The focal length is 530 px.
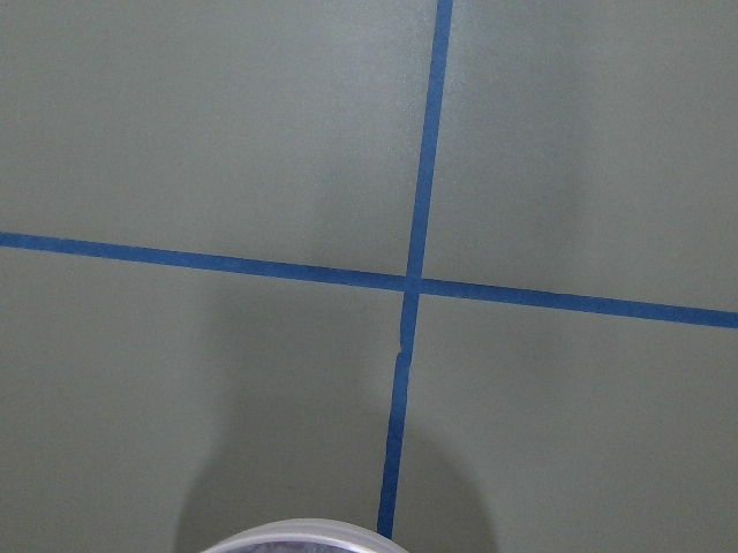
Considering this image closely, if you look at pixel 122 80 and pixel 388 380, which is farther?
pixel 122 80

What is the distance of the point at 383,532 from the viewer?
335mm

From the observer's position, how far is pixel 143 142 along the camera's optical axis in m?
0.364

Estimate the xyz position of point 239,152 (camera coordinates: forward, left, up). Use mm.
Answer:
(358, 88, 82)

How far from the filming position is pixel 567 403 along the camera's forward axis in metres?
0.332

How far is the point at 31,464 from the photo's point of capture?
1.166 ft

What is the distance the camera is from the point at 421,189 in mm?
347

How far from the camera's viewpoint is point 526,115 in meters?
0.345

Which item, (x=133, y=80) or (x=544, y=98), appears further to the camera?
(x=133, y=80)

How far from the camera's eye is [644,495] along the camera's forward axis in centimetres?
32.6

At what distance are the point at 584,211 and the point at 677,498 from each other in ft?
0.606

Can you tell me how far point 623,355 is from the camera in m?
0.331

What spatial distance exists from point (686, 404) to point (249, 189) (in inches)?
12.15

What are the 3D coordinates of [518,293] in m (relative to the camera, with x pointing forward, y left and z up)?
(0.339, -0.094, -0.012)

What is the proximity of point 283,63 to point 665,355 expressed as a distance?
310mm

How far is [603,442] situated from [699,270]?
123 mm

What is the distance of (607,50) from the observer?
13.53 inches

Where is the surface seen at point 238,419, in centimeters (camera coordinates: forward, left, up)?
(34.7, 8.6, -9.5)

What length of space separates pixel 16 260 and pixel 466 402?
1.044 ft

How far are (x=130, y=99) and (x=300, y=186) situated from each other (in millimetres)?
134

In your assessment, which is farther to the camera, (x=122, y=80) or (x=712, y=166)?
(x=122, y=80)
